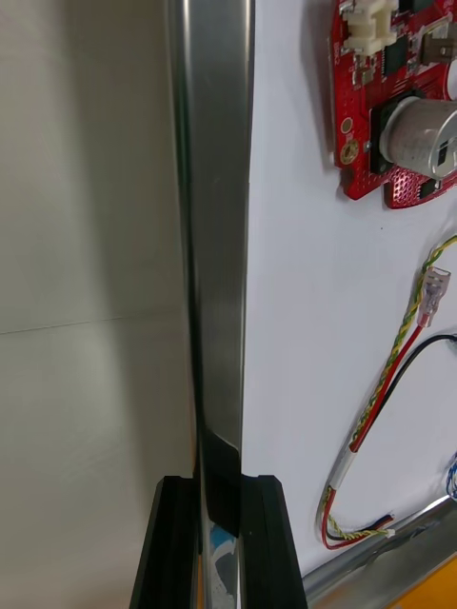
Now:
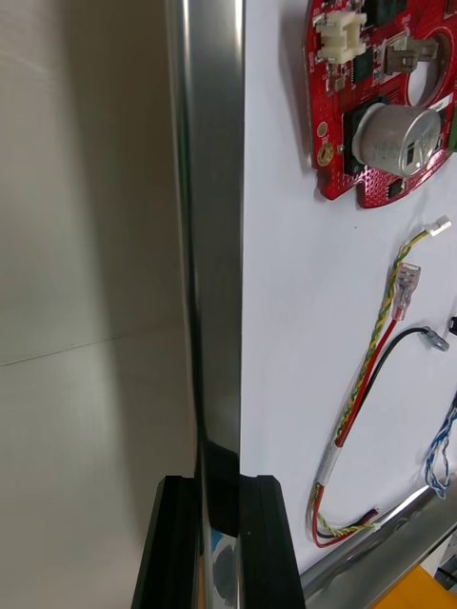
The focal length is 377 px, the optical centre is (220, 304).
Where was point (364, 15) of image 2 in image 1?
moved
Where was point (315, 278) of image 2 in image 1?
out of view
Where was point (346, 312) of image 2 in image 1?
out of view
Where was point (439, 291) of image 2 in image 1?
out of view
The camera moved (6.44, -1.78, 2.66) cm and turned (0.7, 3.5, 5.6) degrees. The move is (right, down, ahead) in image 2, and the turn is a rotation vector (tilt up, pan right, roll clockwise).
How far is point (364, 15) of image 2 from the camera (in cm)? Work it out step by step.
Match in image 1: it moved, so can't triangulate
Estimated depth ~ 10.5 cm
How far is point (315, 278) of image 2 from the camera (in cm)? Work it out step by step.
Match in image 1: out of view, so can't triangulate
Estimated depth ~ 16.1 cm
